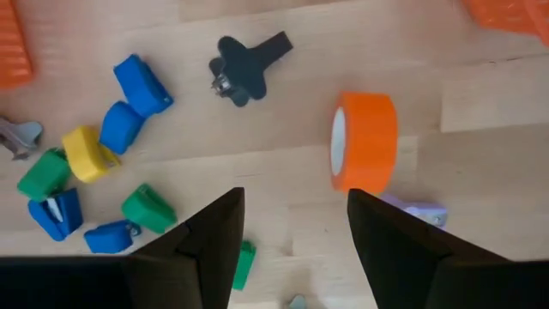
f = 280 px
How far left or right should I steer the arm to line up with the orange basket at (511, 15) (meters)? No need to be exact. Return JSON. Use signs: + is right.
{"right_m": 0.11}
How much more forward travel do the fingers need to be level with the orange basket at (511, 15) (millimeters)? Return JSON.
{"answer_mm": 65}
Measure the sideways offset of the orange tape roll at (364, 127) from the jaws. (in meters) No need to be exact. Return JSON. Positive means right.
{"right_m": 0.04}
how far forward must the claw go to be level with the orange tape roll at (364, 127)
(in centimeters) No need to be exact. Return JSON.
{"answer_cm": 4}
